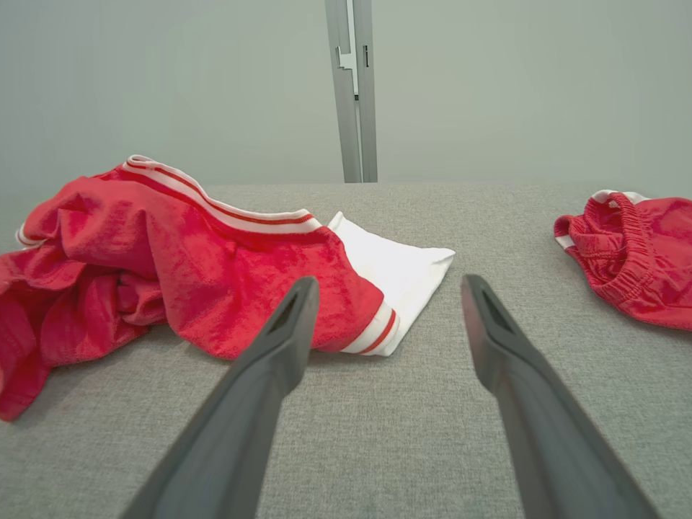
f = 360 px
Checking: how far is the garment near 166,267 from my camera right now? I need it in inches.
8.5 in

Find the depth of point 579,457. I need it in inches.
2.2 in

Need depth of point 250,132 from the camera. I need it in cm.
75.0 cm

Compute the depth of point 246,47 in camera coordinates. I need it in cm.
66.1 cm

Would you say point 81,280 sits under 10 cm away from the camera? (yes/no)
no

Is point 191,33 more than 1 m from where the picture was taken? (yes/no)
no

